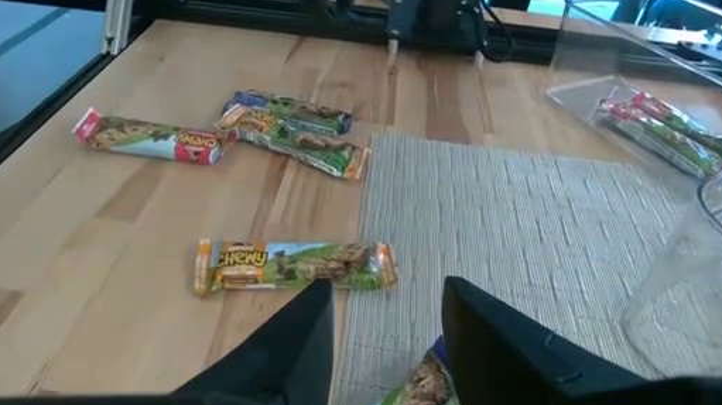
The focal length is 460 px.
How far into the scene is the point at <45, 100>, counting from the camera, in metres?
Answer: That's 0.433 metres.
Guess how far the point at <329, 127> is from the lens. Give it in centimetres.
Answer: Somewhere near 42.0 centimetres.
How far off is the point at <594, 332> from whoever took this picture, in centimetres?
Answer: 29.8 centimetres, roughly.
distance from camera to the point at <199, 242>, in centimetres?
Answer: Somewhere near 31.2 centimetres.
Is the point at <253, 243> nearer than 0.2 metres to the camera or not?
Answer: No.
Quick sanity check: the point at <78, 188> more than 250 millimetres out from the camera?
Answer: Yes.
